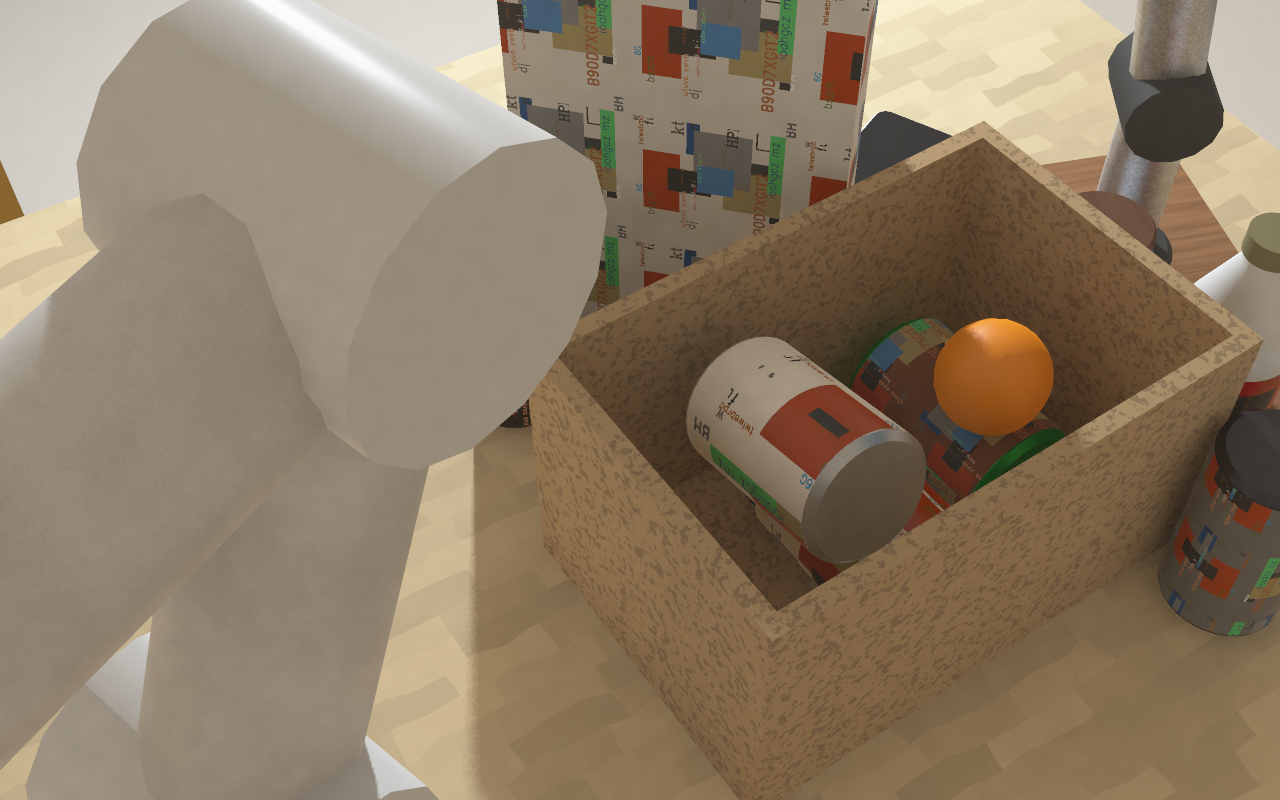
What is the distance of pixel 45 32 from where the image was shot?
2602mm

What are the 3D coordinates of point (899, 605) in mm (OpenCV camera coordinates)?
(118, 93, 686)

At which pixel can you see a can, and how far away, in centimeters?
(1230, 533), 76.3 centimeters

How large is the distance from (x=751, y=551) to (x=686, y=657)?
13.6 centimetres

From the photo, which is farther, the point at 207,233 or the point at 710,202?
the point at 710,202

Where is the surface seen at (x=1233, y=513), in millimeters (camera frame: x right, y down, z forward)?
(296, 57, 753)

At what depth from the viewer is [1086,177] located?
1065 mm

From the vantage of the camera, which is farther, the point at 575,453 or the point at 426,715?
the point at 426,715

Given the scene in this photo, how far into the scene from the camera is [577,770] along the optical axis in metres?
0.777

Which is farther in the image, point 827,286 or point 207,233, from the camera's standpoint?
point 827,286

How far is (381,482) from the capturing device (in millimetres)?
451

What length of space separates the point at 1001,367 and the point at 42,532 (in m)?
0.529

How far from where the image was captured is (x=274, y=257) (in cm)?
38.6

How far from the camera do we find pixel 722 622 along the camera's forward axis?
67.0cm

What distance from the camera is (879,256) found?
0.853m

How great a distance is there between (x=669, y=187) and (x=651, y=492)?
24.9 centimetres

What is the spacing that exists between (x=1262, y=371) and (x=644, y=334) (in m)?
0.322

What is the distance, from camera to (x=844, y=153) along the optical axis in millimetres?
817
